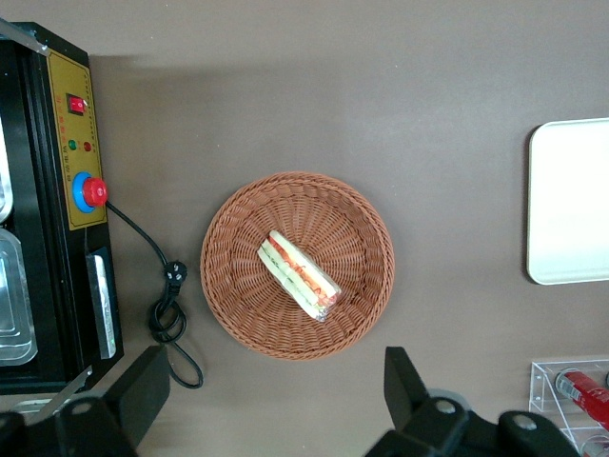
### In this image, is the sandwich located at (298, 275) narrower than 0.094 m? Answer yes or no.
yes

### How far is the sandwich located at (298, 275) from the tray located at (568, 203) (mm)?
around 461 mm

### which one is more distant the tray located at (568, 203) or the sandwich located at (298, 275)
the tray

